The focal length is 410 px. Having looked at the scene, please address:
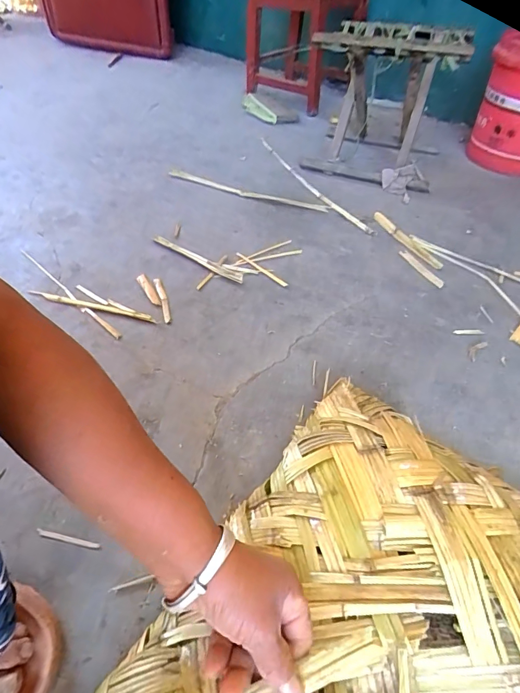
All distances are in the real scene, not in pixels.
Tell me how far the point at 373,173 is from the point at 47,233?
75.2 cm

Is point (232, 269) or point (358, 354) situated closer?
point (358, 354)

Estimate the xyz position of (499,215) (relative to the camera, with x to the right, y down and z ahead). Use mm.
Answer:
(526, -288, 909)

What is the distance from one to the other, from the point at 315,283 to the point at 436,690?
21.89 inches

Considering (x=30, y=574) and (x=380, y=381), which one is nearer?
(x=30, y=574)

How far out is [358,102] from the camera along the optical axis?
1.02 metres

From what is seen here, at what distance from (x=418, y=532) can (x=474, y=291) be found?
1.623 feet

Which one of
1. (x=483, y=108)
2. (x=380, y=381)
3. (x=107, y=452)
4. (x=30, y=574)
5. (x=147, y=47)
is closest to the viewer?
(x=107, y=452)

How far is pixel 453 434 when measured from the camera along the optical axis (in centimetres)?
49.9

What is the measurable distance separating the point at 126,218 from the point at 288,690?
0.84m

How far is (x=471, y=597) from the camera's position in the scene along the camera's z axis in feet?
1.16

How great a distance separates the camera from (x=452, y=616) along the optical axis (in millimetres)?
352

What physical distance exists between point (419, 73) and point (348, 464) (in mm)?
871

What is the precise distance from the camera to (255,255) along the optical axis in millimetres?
769

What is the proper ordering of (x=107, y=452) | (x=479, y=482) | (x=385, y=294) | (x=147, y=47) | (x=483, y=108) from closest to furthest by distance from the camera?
(x=107, y=452), (x=479, y=482), (x=385, y=294), (x=483, y=108), (x=147, y=47)

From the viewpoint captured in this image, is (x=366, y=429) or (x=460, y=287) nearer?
(x=366, y=429)

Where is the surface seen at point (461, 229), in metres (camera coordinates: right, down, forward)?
(0.423, -0.246, 0.868)

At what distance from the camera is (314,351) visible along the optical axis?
587 mm

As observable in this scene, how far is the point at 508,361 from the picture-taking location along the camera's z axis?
0.60m

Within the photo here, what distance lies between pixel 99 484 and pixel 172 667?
0.15 m

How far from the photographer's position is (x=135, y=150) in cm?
119.0

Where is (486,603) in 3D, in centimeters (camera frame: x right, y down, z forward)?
(19.3, 21.9, 35.3)

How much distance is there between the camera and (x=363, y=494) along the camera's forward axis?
40.4 cm
